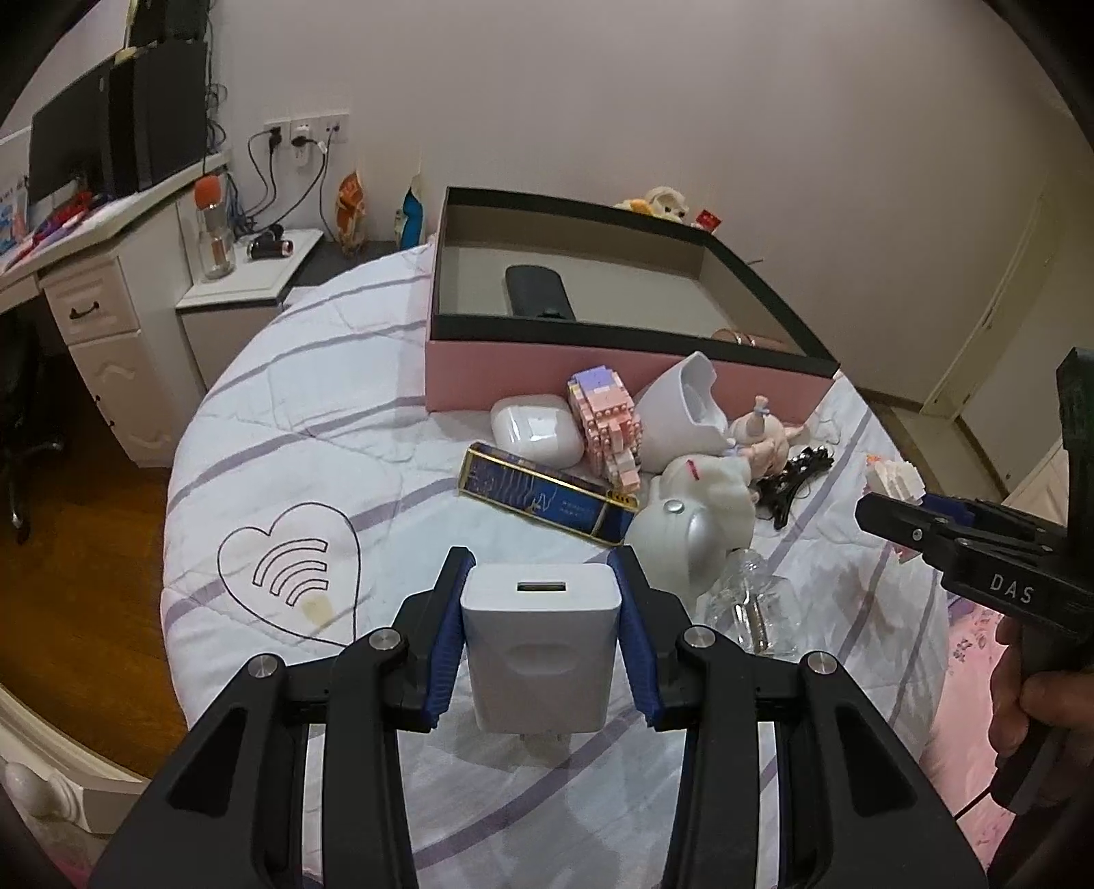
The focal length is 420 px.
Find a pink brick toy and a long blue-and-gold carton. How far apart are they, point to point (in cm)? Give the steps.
Pink brick toy: at (608, 427), depth ≈ 18.1 cm
Long blue-and-gold carton: at (548, 502), depth ≈ 18.2 cm
Gap across the image ≈ 4.2 cm
Depth gap = 18.2 − 18.1 = 0.1 cm
Distance = √(gap across the image² + depth gap²) = √(4.2² + 0.1²) = 4.2 cm
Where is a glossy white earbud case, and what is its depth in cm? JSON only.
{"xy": [536, 431], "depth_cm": 20.2}
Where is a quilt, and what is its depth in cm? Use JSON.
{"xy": [382, 437], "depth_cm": 20.0}
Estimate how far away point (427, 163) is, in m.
0.904
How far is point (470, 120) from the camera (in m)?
0.830
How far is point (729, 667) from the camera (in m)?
0.064
